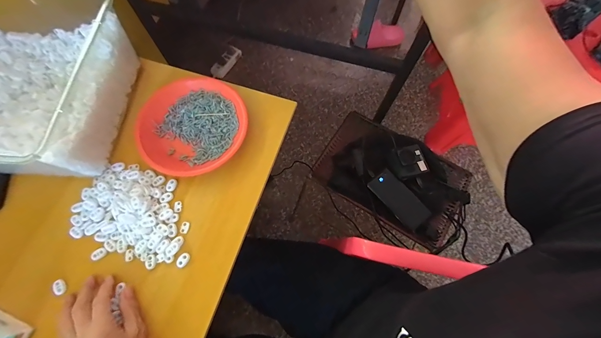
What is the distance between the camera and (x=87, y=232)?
16.43 inches

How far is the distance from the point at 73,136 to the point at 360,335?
1.855 feet

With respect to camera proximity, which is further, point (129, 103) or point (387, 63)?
point (387, 63)

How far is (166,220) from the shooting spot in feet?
1.384

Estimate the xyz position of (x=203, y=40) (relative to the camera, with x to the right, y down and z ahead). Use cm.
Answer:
(-40.1, -53.3, 107.1)

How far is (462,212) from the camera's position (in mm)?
622

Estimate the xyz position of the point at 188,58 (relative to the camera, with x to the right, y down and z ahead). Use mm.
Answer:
(-461, -456, 1066)

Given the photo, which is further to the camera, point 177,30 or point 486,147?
point 177,30

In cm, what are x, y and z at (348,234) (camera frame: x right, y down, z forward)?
(17.3, 23.4, 92.8)

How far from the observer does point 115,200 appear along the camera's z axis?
421 millimetres

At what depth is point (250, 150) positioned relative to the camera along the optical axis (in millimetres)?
478

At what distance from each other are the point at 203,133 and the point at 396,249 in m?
0.405

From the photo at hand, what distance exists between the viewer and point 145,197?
0.429 m

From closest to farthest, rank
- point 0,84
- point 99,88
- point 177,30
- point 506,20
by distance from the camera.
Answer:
point 506,20
point 99,88
point 0,84
point 177,30

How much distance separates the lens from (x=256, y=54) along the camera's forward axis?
3.893 ft

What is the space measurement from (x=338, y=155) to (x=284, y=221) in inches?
16.71

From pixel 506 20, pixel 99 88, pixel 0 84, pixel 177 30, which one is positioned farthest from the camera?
pixel 177 30

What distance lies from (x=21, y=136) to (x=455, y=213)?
83.1 centimetres

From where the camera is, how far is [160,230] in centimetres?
41.1

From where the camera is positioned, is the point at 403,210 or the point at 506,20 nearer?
the point at 506,20

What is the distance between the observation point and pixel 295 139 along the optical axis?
1.057 m

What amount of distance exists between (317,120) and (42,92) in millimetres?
824

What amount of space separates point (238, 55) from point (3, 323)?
1086 millimetres
